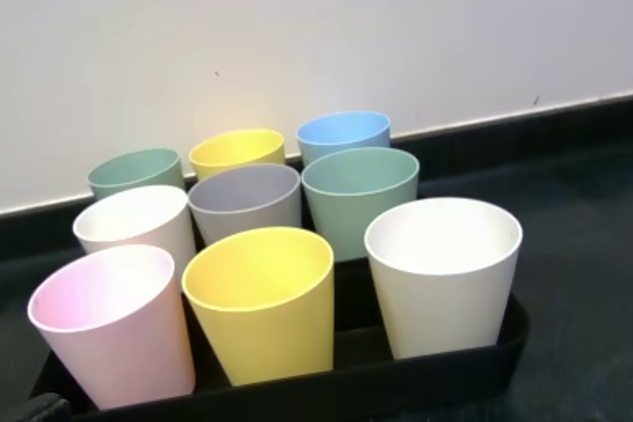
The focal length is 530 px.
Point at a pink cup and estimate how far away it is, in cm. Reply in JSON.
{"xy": [116, 326], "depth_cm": 24.5}
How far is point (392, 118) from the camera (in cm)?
47.1
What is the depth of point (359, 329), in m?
0.34
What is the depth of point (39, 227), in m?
0.49
